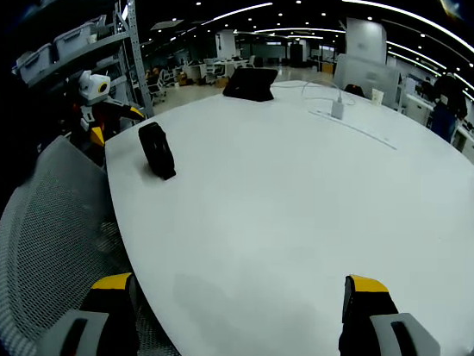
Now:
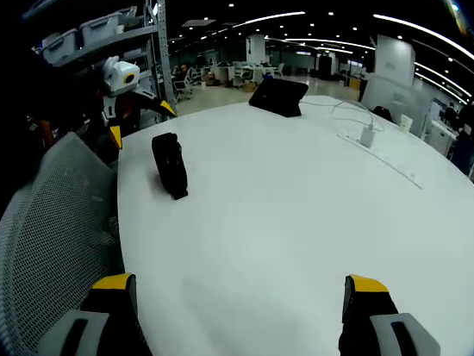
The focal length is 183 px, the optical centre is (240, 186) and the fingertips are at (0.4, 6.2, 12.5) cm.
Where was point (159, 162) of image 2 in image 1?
[147, 148]
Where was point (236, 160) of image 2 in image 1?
[216, 142]
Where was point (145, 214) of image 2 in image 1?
[138, 197]
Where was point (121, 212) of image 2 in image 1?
[115, 200]
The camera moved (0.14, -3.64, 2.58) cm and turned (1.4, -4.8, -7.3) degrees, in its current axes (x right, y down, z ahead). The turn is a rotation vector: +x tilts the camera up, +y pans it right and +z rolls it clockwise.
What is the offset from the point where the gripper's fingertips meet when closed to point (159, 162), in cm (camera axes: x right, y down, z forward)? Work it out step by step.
Match in image 1: (147, 148)
Lens distortion: too large to triangulate
Estimated depth ≈ 29.4 cm
Right of the camera ≈ -13.9 cm
Down from the camera ≈ -4.2 cm
Offset = (right, down, depth) - fingertips = (-13.9, -4.2, 29.4) - (0.4, 6.2, 12.5) = (-14.3, -10.4, 16.9) cm
If I closed now, would that point be between the fingertips? no
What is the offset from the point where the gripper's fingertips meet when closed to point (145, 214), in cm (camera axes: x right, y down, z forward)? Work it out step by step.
Match in image 1: (138, 197)
Lens distortion: too large to triangulate
Estimated depth ≈ 25.2 cm
Right of the camera ≈ -14.6 cm
Down from the camera ≈ 4.2 cm
Offset = (right, down, depth) - fingertips = (-14.6, 4.2, 25.2) - (0.4, 6.2, 12.5) = (-15.0, -2.0, 12.7) cm
If I closed now, would that point be between the fingertips? no
